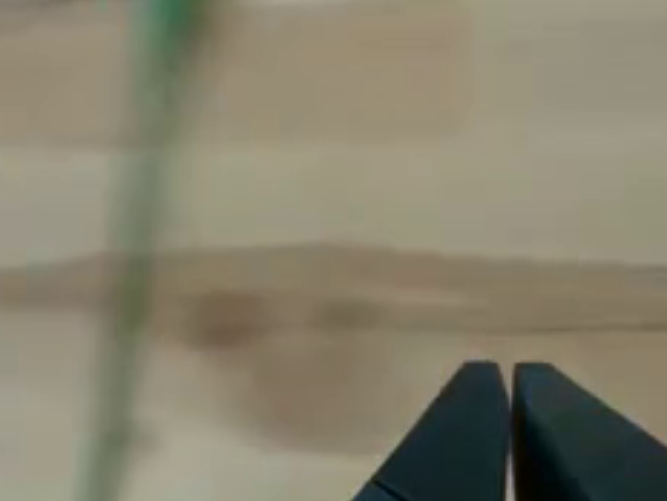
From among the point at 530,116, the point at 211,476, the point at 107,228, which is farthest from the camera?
the point at 107,228

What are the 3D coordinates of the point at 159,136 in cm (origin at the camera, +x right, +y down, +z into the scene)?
(-5.4, -3.6, 30.5)

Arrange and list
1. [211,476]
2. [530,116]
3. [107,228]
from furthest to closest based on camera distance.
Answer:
[107,228], [211,476], [530,116]

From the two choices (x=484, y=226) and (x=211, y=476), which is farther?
(x=211, y=476)

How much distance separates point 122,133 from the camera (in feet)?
1.025

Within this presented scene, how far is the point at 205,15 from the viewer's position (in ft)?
0.984

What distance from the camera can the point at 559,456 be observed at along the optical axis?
7.9 cm

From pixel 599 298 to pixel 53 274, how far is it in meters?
0.184

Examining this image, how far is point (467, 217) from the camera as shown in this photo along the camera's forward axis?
9.78 inches

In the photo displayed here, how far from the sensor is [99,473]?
303mm

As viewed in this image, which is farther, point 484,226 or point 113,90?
point 113,90

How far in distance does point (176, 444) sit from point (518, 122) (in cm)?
14.1

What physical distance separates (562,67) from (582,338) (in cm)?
7.0

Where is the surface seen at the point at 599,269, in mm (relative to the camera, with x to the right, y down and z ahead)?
(67, 5, 229)

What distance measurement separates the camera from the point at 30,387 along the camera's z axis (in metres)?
0.322

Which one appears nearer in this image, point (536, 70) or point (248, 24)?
point (536, 70)

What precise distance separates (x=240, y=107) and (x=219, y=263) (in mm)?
48

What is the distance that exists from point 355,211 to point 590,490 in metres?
0.197

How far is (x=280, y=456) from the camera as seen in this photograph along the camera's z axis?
0.271m

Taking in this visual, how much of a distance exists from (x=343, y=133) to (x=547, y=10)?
0.221 ft

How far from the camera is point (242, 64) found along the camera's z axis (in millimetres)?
291

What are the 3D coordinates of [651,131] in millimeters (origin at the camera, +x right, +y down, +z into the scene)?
(79, -30, 225)

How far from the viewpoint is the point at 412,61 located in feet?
0.857
